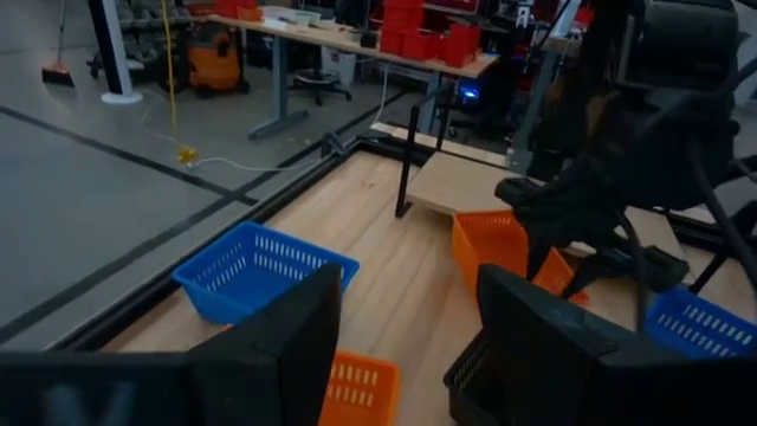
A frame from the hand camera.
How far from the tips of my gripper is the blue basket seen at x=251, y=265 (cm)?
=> 39.0
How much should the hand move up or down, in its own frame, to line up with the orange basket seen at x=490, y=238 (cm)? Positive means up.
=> -15.5
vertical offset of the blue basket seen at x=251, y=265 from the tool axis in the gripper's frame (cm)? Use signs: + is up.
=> -15.7
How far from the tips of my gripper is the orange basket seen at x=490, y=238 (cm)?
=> 44.5
